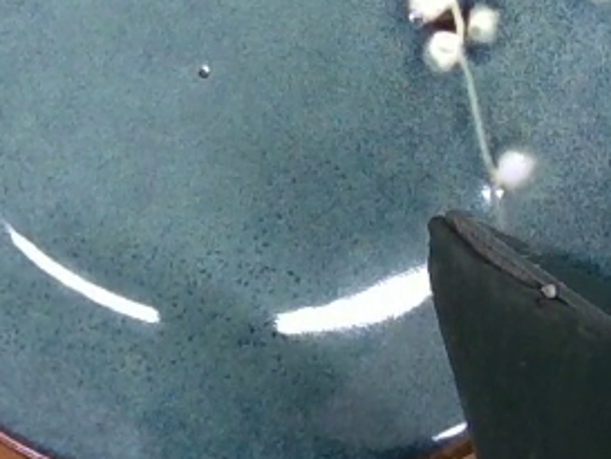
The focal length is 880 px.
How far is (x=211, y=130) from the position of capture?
18.7cm

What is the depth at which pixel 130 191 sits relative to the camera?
0.194 m

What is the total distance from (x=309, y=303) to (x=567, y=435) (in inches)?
3.20

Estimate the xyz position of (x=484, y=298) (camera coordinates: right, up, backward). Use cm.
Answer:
(2.4, -0.9, -13.0)

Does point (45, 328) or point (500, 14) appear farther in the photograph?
point (45, 328)

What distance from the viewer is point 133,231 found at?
0.194 metres

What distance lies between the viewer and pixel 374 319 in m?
0.176

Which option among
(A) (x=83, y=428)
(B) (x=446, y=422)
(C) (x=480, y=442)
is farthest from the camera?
(A) (x=83, y=428)

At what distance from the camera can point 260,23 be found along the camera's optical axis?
0.181 m

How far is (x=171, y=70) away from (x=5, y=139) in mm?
46

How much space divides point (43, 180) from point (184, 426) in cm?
6.4

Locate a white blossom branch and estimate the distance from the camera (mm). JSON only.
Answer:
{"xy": [446, 50], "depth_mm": 170}

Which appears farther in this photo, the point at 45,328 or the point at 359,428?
the point at 45,328

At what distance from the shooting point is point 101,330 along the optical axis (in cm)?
19.3

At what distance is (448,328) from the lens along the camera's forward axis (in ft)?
0.486

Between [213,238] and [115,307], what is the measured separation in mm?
27

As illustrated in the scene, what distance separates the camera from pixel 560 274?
117mm

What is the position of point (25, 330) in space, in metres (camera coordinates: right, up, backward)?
(-0.063, -0.023, -0.196)
